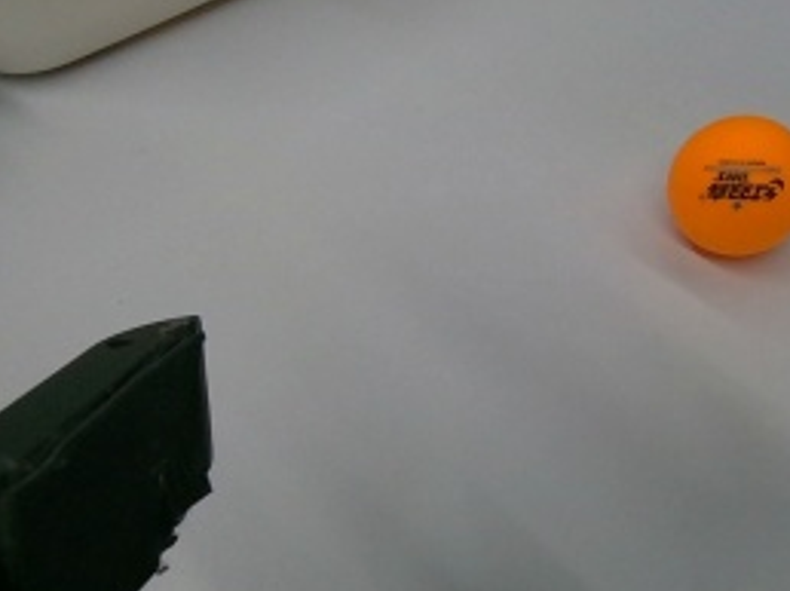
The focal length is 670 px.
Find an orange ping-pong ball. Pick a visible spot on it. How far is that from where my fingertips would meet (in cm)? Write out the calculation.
Where the fingertips would meet: pixel (517, 326), depth ≈ 11.2 cm
Orange ping-pong ball: pixel (742, 179), depth ≈ 17.6 cm
Forward = object depth − fingertip depth = 17.6 − 11.2 = 6.4 cm
Right of the fingertips ≈ 6.5 cm
Down from the fingertips ≈ -3.5 cm
Distance = √(forward² + right² + down²) = √(6.4² + 6.5² + (-3.5)²) = 9.8 cm
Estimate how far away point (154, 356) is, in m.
0.077
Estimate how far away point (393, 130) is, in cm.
24.9
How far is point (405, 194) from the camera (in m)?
0.226
